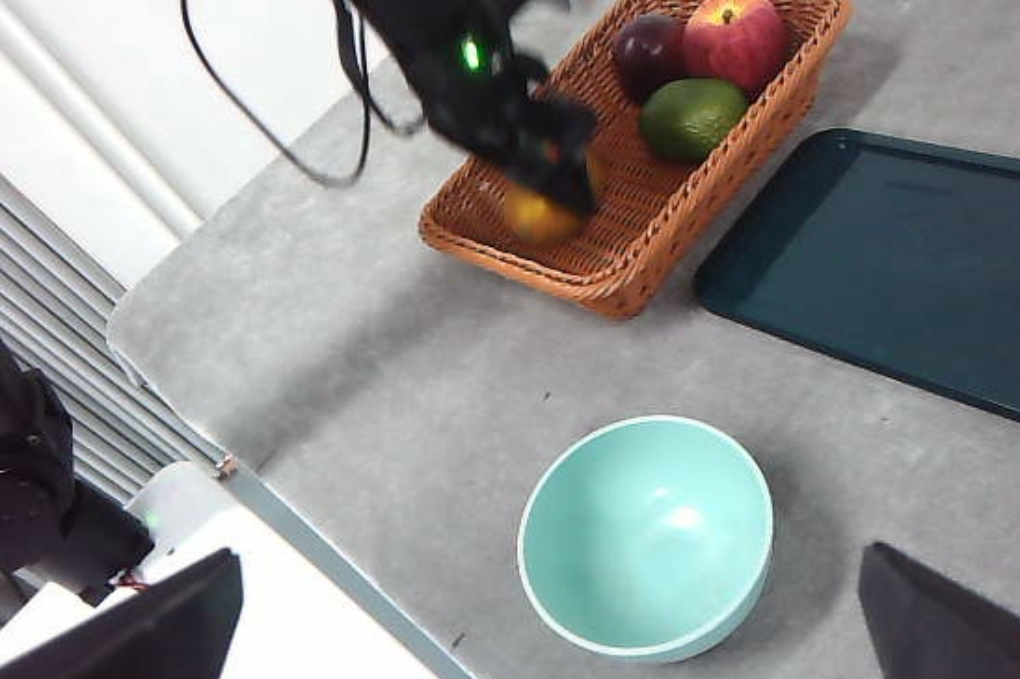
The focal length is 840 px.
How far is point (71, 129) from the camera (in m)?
1.312
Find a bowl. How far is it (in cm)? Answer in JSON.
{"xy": [644, 529], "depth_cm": 43.1}
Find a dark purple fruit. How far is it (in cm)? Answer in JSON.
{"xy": [644, 47], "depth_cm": 59.6}
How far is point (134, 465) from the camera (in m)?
1.597
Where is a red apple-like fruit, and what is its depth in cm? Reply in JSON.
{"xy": [736, 36], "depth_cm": 55.0}
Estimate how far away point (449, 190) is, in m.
0.595
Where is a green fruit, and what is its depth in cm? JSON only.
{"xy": [691, 112], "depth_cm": 54.3}
